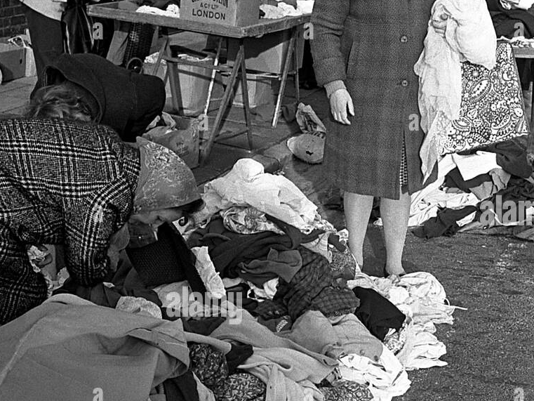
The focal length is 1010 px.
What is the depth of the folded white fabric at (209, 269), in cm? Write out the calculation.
Endpoints: (197, 247), (220, 299)
Real size ~ 26.3 cm
Apparent size = sqrt((220 - 197)**2 + (299 - 247)**2) = 57 px
Distance from the camera = focal length * real size / apparent size = 1010 * 26.3 / 57 = 466.0 cm
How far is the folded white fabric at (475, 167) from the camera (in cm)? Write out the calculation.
Endpoints: (456, 166), (497, 166)
Real size ~ 28.0 cm
Apparent size = 497 - 456 = 41 px
Distance from the camera = focal length * real size / apparent size = 1010 * 28.0 / 41 = 689.8 cm
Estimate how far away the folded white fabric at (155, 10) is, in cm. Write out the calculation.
Endpoints: (137, 8), (179, 12)
Real size ~ 31.6 cm
Apparent size = sqrt((179 - 137)**2 + (12 - 8)**2) = 42 px
Distance from the camera = focal length * real size / apparent size = 1010 * 31.6 / 42 = 759.9 cm
